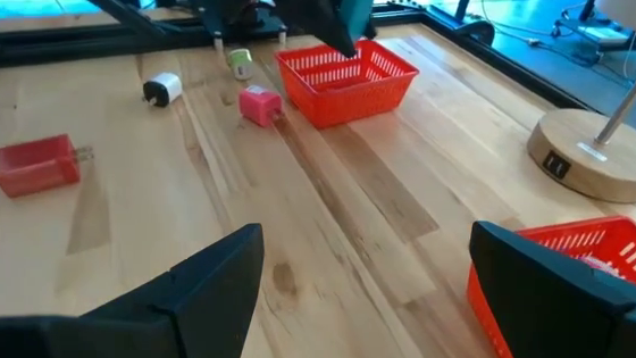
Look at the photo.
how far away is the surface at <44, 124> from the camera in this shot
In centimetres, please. roughly 42.3 centimetres
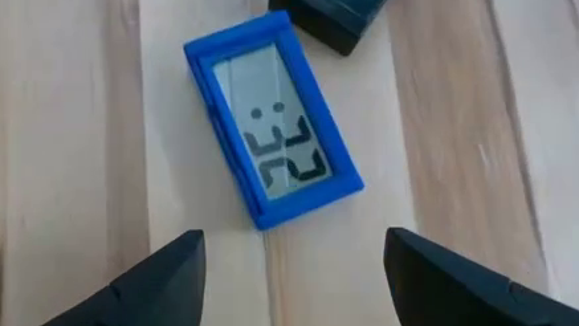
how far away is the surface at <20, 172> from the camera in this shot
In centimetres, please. roughly 13.0 centimetres
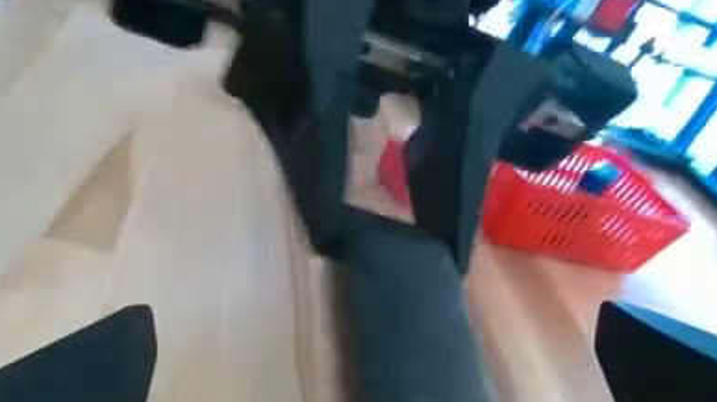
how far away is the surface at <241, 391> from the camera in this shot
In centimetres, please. roughly 22.9 centimetres
